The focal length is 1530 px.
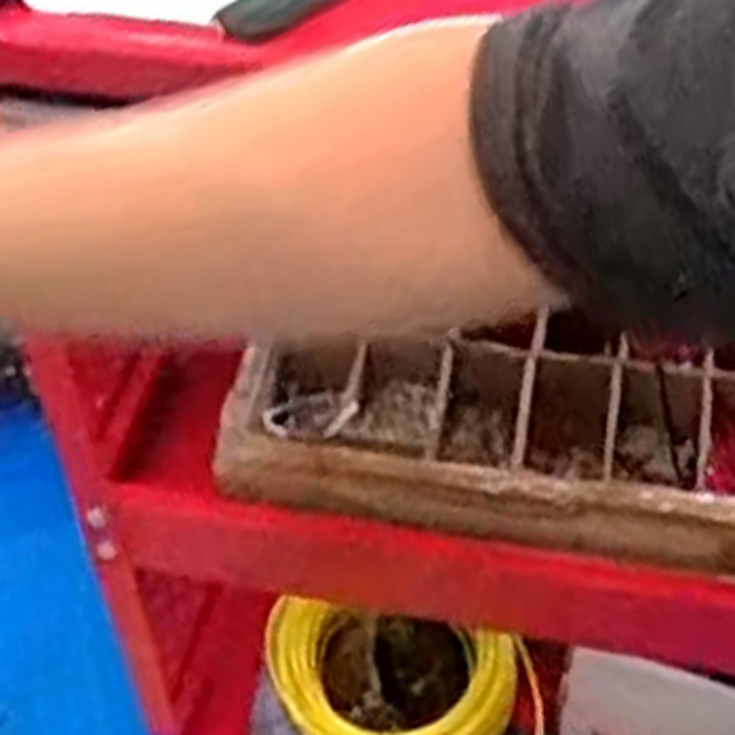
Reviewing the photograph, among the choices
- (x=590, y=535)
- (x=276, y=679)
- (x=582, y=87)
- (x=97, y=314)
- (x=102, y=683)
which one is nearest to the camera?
(x=582, y=87)

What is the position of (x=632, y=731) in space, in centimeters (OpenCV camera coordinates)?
(22.6, 30.7, 134.5)

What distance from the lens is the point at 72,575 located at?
1.712m

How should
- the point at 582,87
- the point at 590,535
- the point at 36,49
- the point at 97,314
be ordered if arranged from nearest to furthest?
1. the point at 582,87
2. the point at 97,314
3. the point at 36,49
4. the point at 590,535

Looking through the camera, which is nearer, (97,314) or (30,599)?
(97,314)

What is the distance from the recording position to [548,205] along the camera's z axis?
15.17 inches

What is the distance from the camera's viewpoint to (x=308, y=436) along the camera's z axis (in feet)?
3.508

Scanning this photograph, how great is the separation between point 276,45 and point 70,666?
1.022m

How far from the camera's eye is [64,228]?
429mm

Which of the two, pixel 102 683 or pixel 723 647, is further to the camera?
pixel 102 683

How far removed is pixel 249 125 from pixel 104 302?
2.65 inches

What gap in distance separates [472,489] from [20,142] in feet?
2.102

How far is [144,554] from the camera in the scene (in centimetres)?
111.6

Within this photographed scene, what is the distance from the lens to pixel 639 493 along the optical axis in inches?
40.36

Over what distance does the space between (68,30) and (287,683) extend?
74.1 cm

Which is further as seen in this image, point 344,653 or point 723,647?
point 344,653

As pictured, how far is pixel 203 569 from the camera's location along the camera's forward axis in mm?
1129

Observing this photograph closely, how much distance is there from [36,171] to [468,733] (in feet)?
3.217

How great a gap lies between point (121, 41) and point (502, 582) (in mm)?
485

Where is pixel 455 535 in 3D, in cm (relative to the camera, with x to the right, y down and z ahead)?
(6.1, 11.4, 106.6)

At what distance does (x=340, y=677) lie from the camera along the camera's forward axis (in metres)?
1.392

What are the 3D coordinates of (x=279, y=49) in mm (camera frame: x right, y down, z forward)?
(-48, -171, 812)

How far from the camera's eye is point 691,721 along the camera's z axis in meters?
1.302
